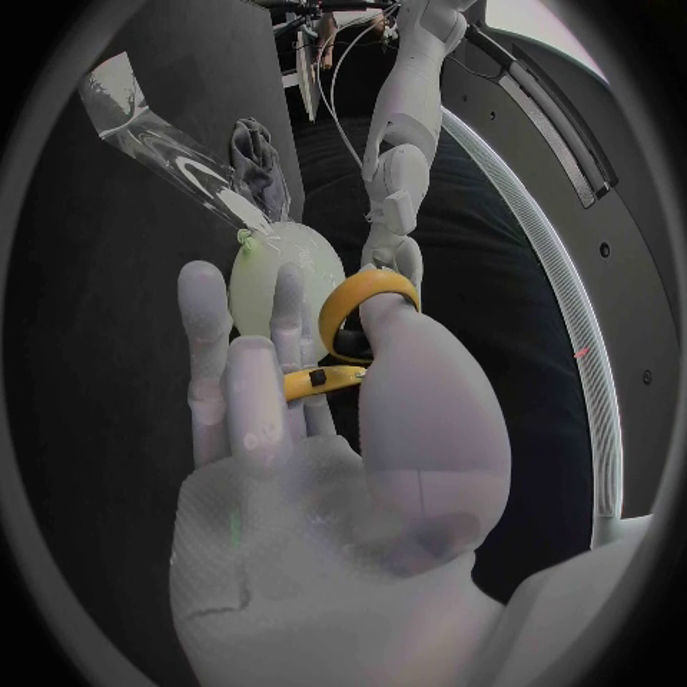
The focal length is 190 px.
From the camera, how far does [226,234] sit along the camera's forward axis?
0.779ft

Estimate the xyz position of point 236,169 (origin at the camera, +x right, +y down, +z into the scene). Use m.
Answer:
(-0.156, -0.212, 0.228)

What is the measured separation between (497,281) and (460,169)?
111.9 centimetres

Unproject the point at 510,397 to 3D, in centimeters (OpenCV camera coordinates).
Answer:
(83.1, 21.3, 70.9)

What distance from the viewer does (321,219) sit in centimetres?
112.2

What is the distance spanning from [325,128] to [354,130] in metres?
0.36

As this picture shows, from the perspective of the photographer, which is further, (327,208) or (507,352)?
(327,208)

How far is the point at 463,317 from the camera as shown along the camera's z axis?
0.86 m

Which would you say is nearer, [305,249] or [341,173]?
[305,249]

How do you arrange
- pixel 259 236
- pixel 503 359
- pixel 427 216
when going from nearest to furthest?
1. pixel 259 236
2. pixel 503 359
3. pixel 427 216

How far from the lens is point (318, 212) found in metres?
1.15

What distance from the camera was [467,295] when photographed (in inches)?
35.56

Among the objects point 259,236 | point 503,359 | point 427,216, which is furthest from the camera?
point 427,216

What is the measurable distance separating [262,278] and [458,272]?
1116 millimetres

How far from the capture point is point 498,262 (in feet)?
3.21

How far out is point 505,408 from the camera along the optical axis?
69.4 cm

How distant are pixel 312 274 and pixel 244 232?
0.266ft

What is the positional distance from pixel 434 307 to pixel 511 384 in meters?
0.52

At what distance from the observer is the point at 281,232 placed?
194mm

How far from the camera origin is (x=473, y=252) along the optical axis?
100.7 centimetres

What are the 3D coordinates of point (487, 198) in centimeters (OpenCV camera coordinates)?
(128.5, -100.0, 120.9)

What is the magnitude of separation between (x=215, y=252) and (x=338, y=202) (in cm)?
118.3
